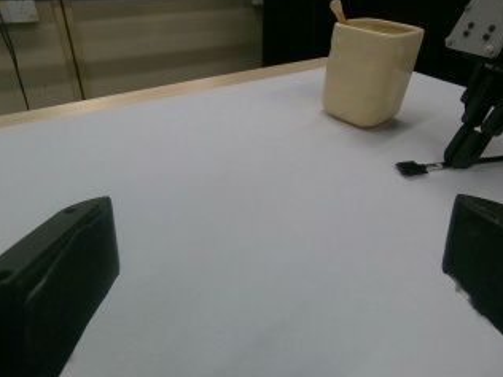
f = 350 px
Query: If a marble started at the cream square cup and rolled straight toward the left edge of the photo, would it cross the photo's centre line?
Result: yes
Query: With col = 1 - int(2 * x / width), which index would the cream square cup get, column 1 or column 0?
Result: column 0
